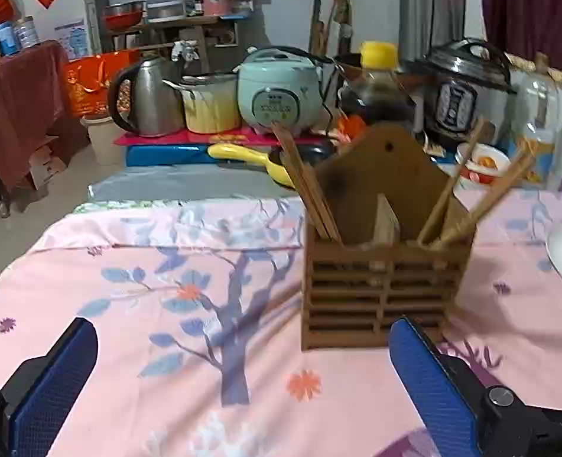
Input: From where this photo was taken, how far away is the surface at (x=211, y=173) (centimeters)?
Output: It's roughly 75.0 cm from the lens.
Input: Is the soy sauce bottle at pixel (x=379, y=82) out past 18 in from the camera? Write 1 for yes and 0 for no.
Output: 0
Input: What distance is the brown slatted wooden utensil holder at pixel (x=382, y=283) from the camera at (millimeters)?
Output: 302 mm, roughly.
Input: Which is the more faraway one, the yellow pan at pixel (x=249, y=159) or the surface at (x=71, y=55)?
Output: That's the surface at (x=71, y=55).
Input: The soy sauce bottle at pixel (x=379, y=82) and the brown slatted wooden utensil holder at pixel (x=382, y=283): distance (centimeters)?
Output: The distance is about 17.9 cm.
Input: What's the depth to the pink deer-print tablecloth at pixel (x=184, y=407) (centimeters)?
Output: Approximately 26.7 cm.
